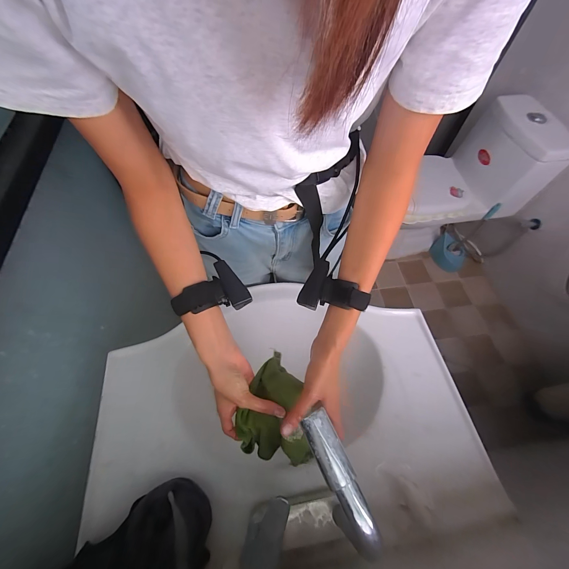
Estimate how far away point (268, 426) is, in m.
0.356
